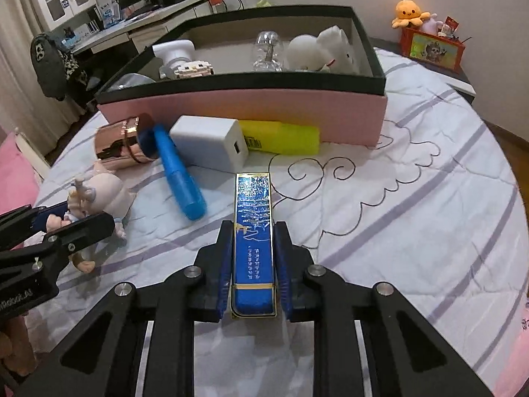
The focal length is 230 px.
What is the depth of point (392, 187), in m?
0.135
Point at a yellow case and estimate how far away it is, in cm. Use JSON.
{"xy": [283, 139], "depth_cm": 16.1}
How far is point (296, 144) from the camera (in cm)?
16.0
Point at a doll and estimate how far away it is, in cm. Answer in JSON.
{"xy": [104, 191], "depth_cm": 13.3}
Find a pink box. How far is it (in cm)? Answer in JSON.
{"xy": [242, 102], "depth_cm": 16.3}
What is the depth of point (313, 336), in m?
0.092
